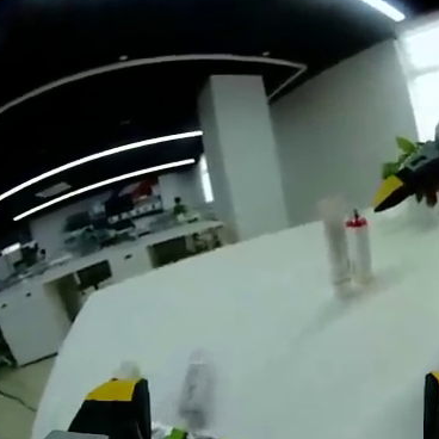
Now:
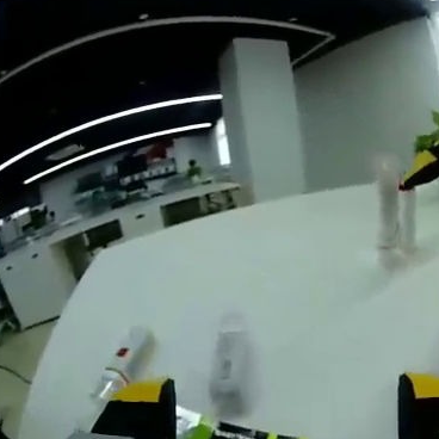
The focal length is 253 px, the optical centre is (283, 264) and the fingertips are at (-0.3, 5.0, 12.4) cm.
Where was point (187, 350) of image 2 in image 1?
[166, 379]
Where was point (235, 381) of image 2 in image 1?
[198, 401]
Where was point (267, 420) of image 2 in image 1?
[225, 434]
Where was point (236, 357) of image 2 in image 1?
[199, 383]
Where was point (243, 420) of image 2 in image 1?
[205, 431]
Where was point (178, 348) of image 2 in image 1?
[159, 378]
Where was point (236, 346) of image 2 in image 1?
[200, 375]
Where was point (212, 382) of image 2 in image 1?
[181, 402]
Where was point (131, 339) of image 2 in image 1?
[122, 371]
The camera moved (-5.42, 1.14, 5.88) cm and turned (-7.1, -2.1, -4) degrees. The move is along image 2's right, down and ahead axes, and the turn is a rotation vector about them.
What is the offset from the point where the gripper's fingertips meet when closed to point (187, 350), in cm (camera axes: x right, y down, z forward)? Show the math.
Same point in image 1: (166, 379)
Lens distortion: too large to triangulate
Depth by eye ≈ 28.0 cm
Right of the camera ≈ -11.6 cm
Down from the camera ≈ 10.4 cm
From the fingertips = (right, down, depth) − fingertips = (-11.6, 10.4, 28.0) − (-0.3, 5.0, 12.4) = (-11.3, 5.4, 15.6) cm
Is that point where the fingertips would close? no
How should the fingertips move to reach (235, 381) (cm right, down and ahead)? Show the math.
Same point in image 1: (198, 401)
Lens distortion: too large to triangulate
Depth by eye ≈ 20.0 cm
Right of the camera ≈ -4.1 cm
Down from the camera ≈ 10.1 cm
From the fingertips = (right, down, depth) − fingertips = (-4.1, 10.1, 20.0) − (-0.3, 5.0, 12.4) = (-3.8, 5.1, 7.6) cm
Is that point where the fingertips would close? no
